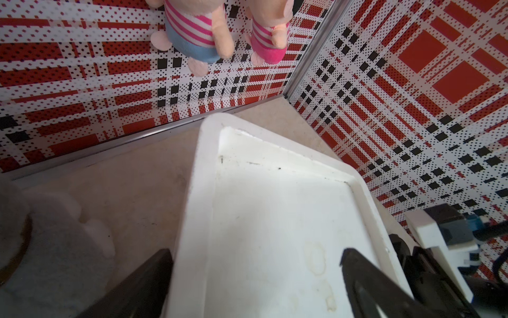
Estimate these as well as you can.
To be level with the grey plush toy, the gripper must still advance 62 mm.
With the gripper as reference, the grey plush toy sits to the left.
